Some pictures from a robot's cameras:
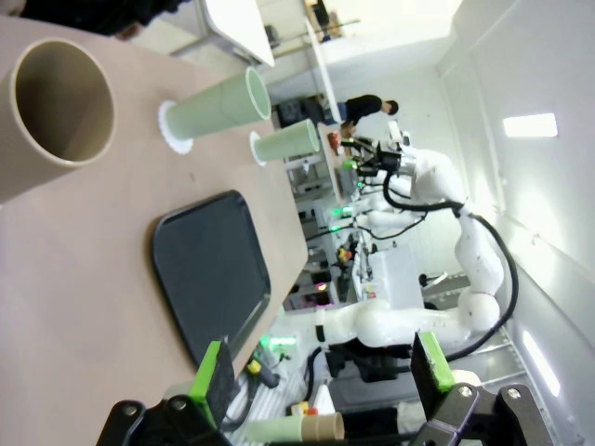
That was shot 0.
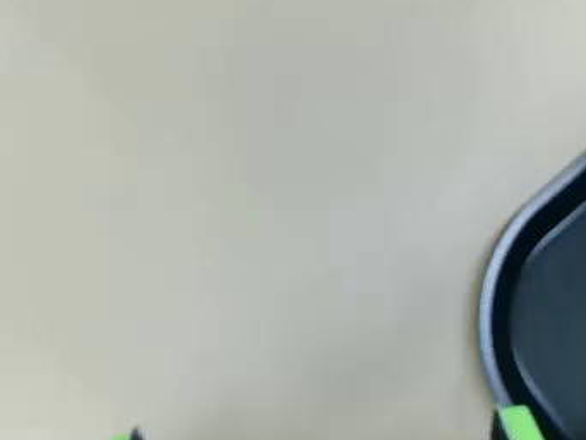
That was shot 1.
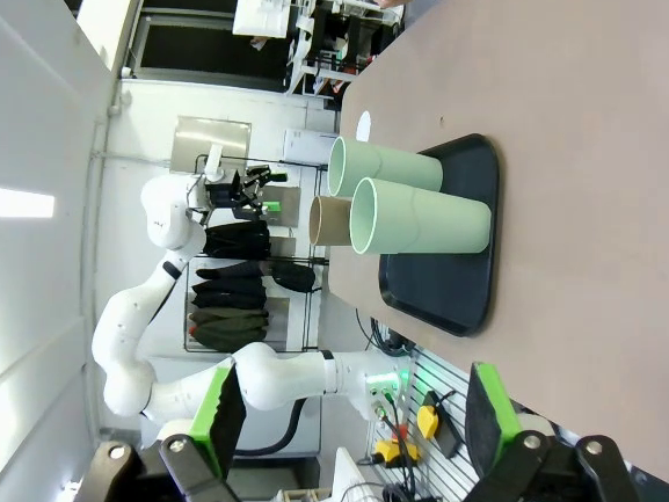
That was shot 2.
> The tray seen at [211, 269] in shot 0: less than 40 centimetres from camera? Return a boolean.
false
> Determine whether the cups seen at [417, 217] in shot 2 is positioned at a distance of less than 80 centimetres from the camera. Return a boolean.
true
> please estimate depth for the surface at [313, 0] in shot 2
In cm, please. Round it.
It's about 285 centimetres away.
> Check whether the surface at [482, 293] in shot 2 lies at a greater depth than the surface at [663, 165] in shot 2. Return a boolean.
true
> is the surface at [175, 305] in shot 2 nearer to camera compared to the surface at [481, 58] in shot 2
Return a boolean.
false
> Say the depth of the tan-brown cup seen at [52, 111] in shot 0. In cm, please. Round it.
Close to 20 centimetres.
